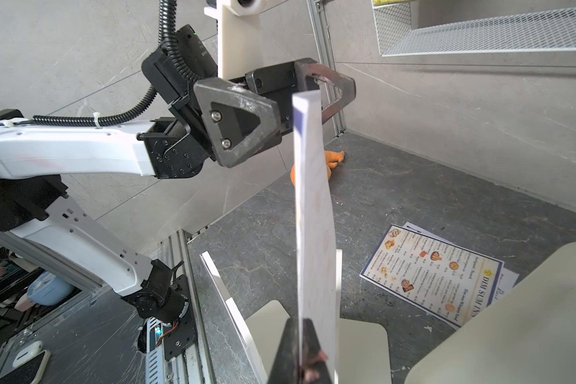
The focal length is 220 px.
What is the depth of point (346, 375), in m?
0.064
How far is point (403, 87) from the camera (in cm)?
61.3
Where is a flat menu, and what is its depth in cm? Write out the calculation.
Position in the image: (431, 270)
Opposite edges: (416, 305), (450, 242)
Size in the image = √((450 - 416)² + (305 - 242)²) = 72 px
Physical size ≈ 14.3 cm
Distance = focal length × physical size / size in the image = 220 × 14.3 / 72 = 43.7 cm
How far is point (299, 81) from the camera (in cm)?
22.3
